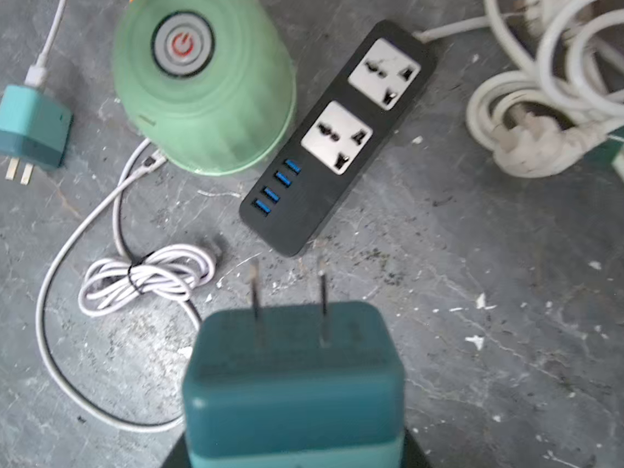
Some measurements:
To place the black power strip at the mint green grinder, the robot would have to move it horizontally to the left in the image.
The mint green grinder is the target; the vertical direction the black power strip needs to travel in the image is up.
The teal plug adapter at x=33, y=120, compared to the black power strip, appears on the left side in the image.
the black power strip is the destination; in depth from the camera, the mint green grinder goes farther
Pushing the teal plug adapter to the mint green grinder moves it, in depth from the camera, closer
